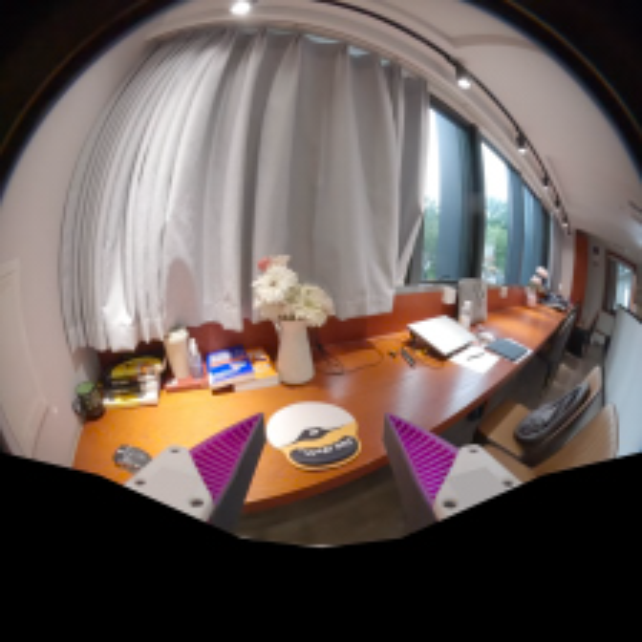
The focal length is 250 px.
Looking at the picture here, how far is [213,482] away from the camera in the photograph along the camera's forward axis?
77 mm

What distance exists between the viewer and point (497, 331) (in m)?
1.305

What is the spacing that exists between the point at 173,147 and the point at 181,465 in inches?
31.09

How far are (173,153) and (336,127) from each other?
586mm

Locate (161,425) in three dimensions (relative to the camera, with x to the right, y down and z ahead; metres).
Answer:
(-0.435, 0.287, 0.534)

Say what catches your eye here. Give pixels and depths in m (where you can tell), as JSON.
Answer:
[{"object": "dark chair", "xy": [563, 339]}, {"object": "white curtains", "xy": [245, 173], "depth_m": 0.632}, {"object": "orange desk", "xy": [345, 382], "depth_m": 0.817}, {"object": "open laptop", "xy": [445, 336], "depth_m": 1.065}]

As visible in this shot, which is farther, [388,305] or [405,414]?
[388,305]

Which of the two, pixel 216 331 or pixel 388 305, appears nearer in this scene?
pixel 216 331

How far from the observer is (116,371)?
1.952ft

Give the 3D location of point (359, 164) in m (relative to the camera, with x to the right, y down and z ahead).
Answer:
(0.141, -0.577, 0.795)

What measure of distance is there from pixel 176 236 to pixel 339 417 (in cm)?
67.2

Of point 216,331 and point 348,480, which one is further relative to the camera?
point 216,331

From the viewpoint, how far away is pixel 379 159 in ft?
2.730

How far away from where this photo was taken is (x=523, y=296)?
6.705 feet

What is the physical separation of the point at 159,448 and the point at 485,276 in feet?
7.211

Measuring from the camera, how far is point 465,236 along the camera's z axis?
1.477 meters

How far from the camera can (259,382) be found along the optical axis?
2.495 ft

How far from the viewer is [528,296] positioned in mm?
1988
